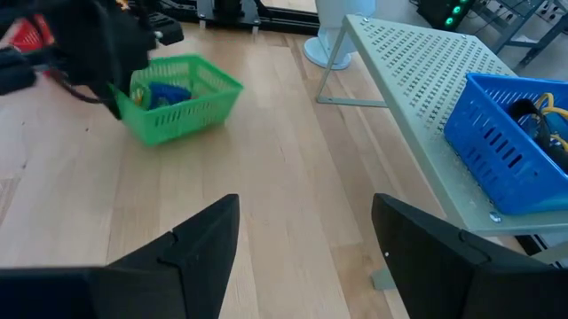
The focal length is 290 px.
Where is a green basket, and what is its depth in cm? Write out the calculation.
Pixel: (161, 124)
Opposite edges: (121, 113), (230, 76)
Span in pixels = sqrt((230 - 121)**2 + (113 - 76)**2) = 115 px
Actual span ~ 14.3 cm
Distance from the camera = focal length * actual span / span in pixels = 290 * 14.3 / 115 = 36.1 cm
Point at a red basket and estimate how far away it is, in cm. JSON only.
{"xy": [27, 41], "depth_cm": 38.0}
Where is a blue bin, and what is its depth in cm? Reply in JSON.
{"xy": [521, 178], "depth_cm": 20.0}
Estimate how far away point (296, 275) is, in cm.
31.0
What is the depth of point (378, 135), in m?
0.49
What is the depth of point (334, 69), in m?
0.58
